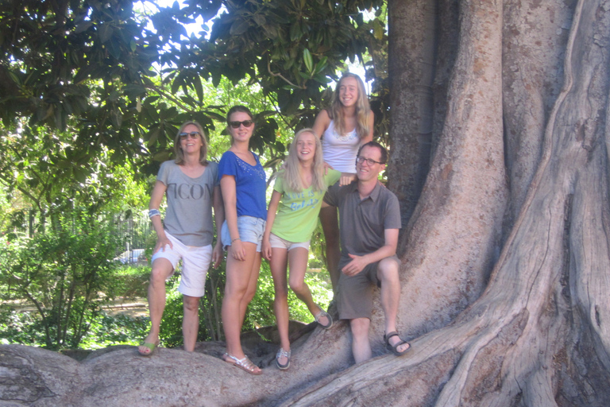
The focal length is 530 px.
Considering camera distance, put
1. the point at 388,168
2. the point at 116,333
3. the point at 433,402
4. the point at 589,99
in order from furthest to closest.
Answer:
1. the point at 116,333
2. the point at 388,168
3. the point at 589,99
4. the point at 433,402

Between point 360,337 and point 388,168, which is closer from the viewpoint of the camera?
point 360,337

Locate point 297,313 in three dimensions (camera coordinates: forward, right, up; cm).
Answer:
(862, -12, -179)

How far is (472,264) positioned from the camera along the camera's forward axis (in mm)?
3826

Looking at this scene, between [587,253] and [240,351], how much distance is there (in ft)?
7.89

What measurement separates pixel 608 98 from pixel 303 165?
222 cm

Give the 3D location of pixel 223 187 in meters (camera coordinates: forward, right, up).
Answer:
(3.65, -0.56, 0.11)

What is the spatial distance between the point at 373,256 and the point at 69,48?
3750 mm

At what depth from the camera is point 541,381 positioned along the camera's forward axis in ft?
10.3

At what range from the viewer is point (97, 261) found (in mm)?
6691

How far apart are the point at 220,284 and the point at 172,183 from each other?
309 cm

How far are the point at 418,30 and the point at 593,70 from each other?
155 cm

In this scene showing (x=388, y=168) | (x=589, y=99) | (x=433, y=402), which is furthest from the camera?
(x=388, y=168)

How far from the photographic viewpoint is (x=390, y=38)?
5035 mm

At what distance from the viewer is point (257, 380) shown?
3561mm

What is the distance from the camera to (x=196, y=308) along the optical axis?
3883 millimetres

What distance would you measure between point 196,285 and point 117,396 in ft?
2.99

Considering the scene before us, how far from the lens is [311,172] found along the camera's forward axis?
3910mm

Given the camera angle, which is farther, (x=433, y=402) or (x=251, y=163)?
(x=251, y=163)

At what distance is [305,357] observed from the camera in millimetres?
3730

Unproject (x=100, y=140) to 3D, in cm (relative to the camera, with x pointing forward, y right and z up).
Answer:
(604, -233, 72)

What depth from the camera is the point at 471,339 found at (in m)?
3.29

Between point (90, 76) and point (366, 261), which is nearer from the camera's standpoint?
point (366, 261)
